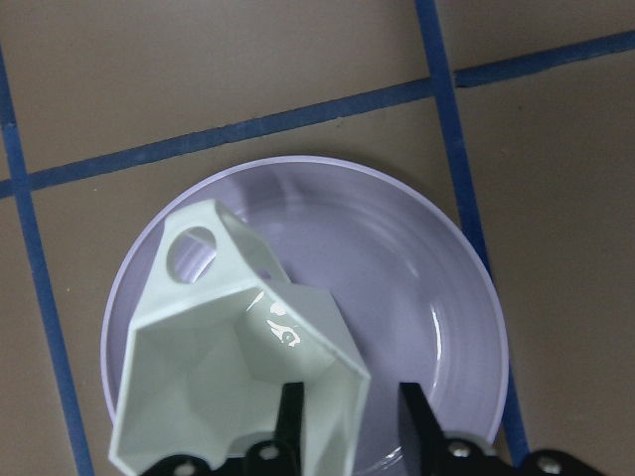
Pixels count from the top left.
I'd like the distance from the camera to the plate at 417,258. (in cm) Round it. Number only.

23

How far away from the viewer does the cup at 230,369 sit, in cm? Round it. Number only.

22

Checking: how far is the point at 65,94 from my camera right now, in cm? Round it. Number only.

25

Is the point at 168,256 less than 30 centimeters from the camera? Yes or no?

Yes

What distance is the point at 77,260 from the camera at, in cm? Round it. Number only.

26

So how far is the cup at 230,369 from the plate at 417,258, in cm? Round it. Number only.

11

